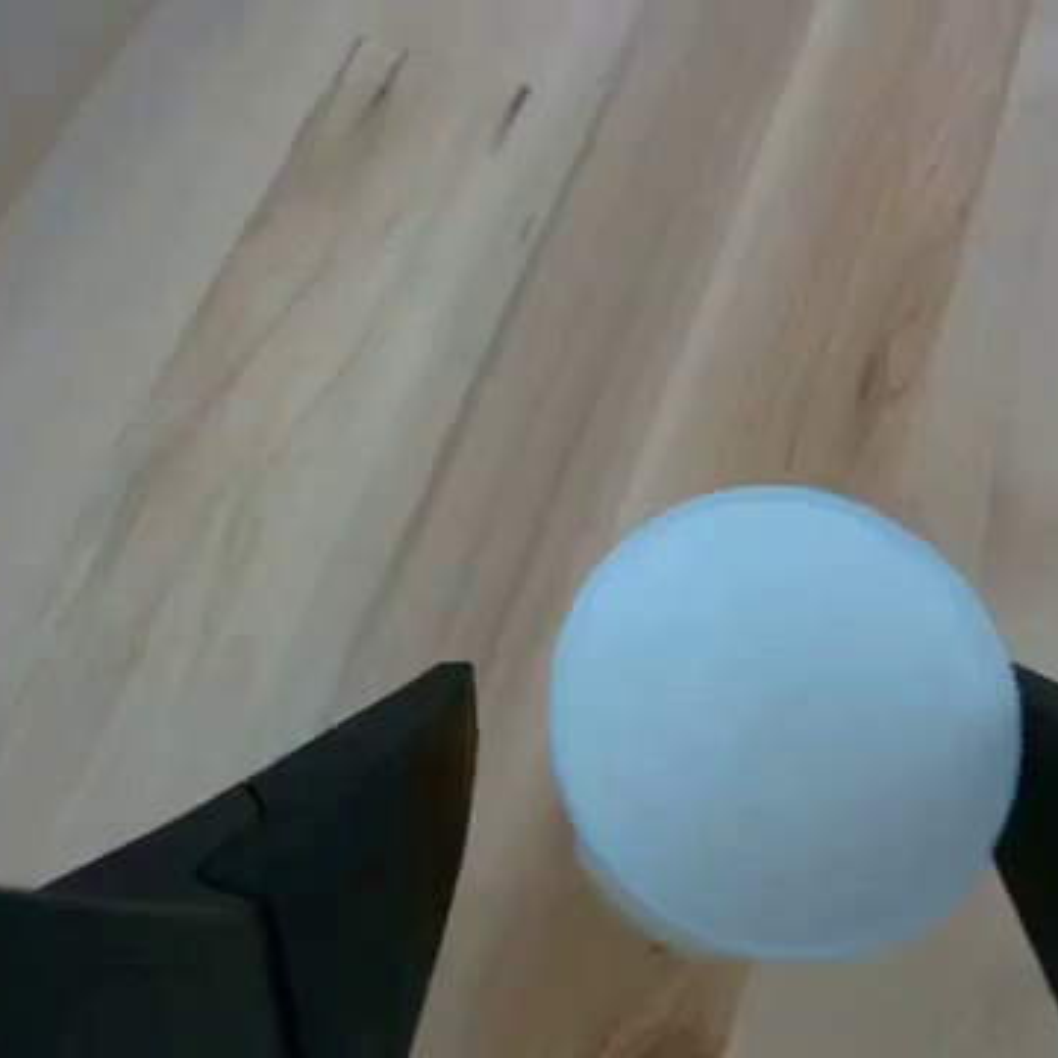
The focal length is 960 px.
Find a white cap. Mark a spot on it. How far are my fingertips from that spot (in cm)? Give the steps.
Where the fingertips would meet: at (718, 704), depth ≈ 11.0 cm
White cap: at (783, 721), depth ≈ 8.9 cm
Ahead = object depth − fingertip depth = 8.9 − 11.0 = -2.1 cm
Right of the fingertips ≈ 0.4 cm
Down from the fingertips ≈ -0.2 cm
Distance = √(ahead² + right² + down²) = √((-2.1)² + 0.4² + (-0.2)²) = 2.1 cm
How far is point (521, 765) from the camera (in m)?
0.153
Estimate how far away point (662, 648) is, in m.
0.091
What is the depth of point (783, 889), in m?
0.085
